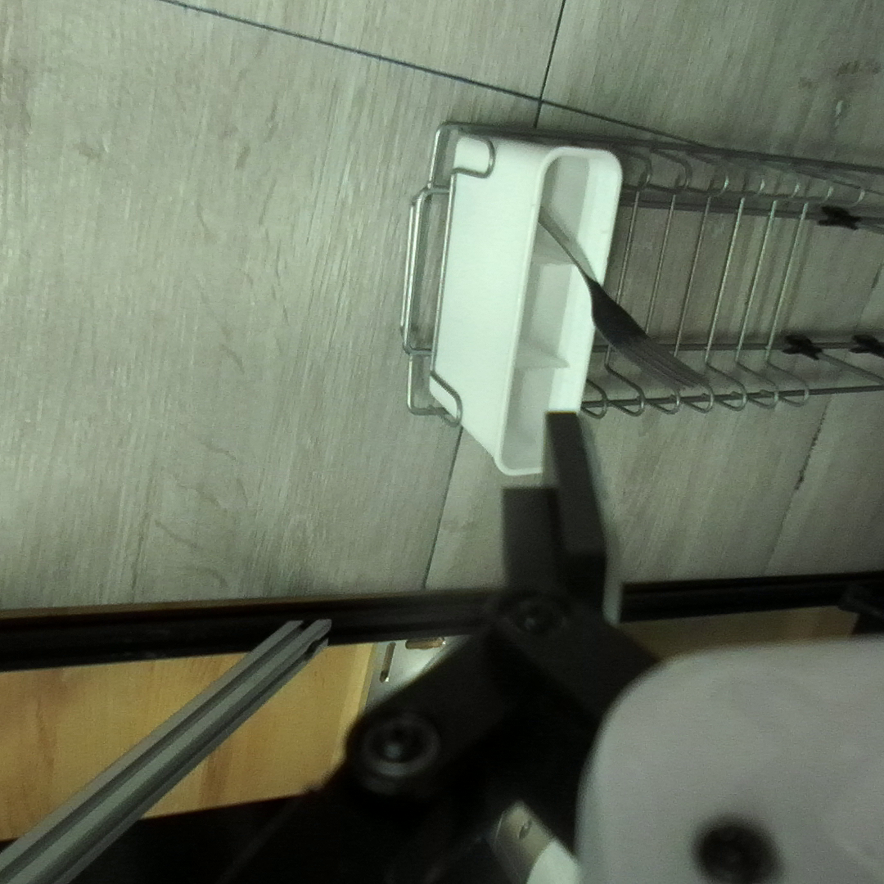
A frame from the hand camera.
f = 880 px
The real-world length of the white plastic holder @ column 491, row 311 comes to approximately 15.2 cm.
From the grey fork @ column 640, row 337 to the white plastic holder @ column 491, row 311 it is 7.2 cm.
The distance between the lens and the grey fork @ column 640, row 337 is 40.5 cm.
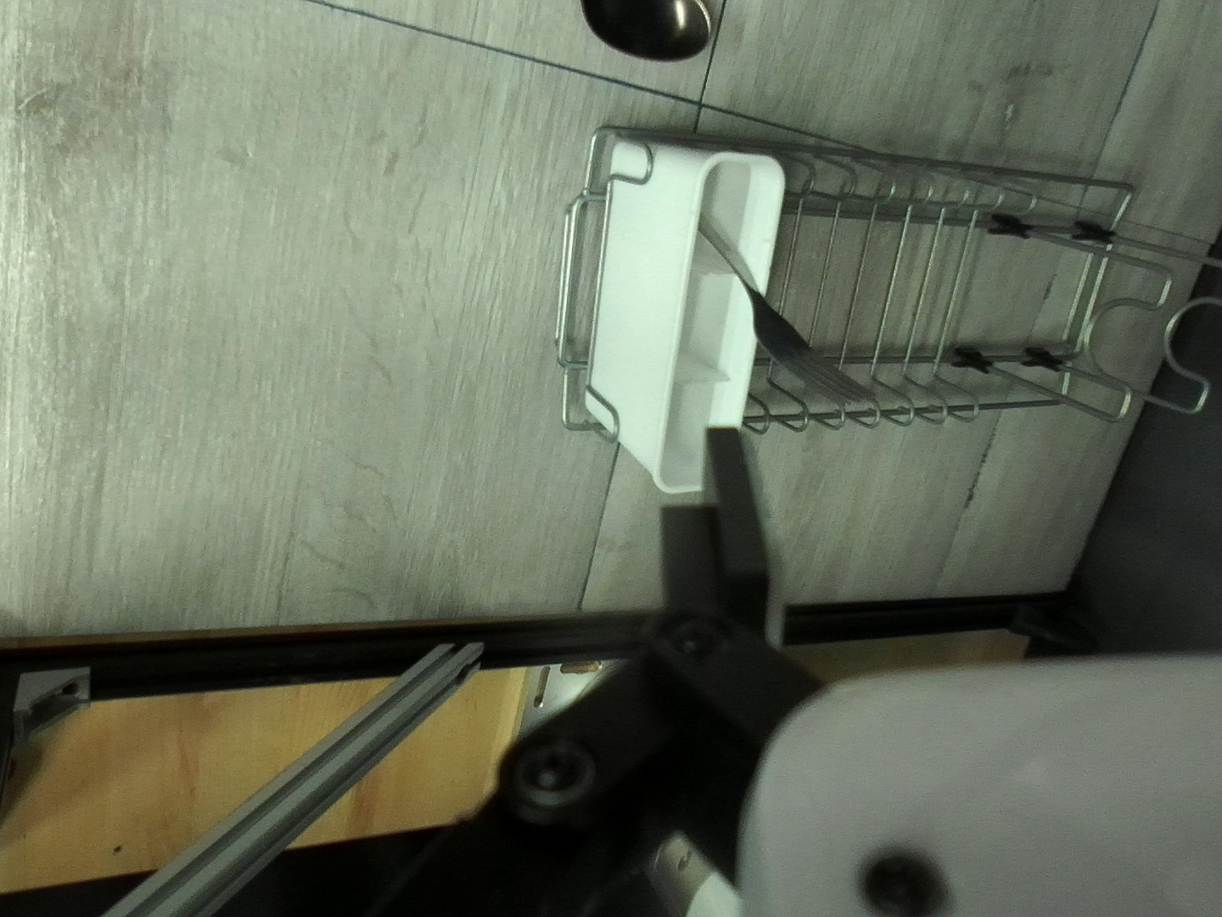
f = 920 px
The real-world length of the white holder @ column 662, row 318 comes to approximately 14.9 cm.
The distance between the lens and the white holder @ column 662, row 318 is 40.9 cm.
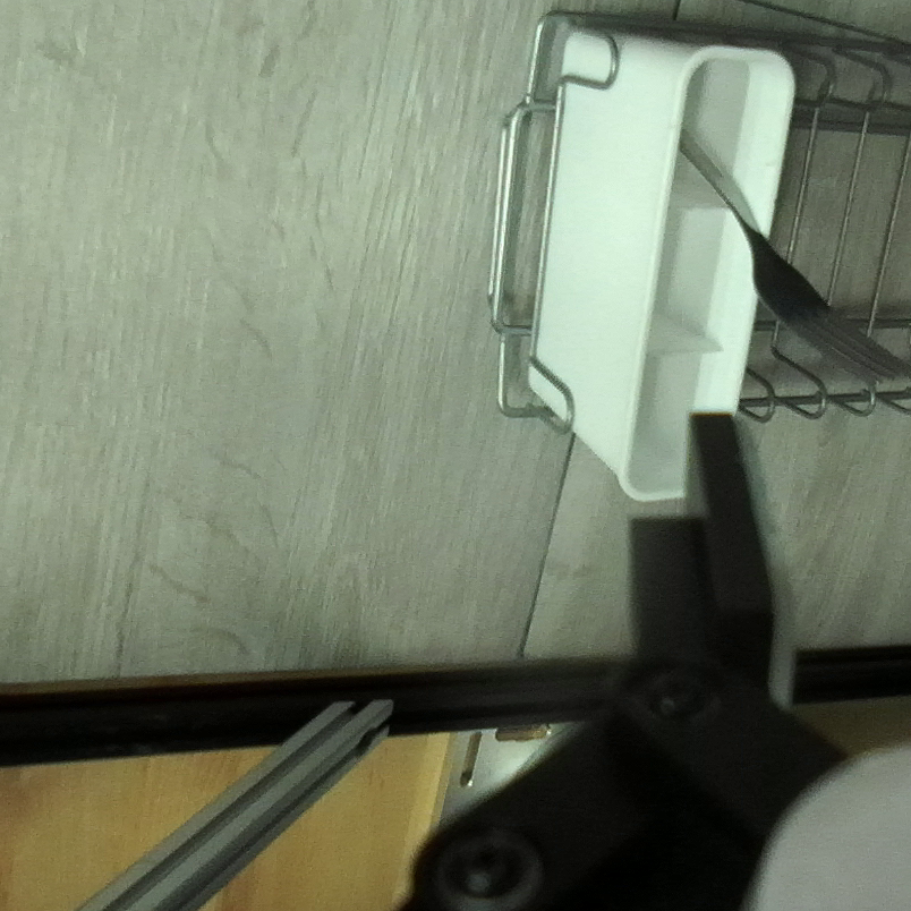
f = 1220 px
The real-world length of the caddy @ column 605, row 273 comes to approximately 15.1 cm.
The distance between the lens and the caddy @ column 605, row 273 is 42.9 cm.
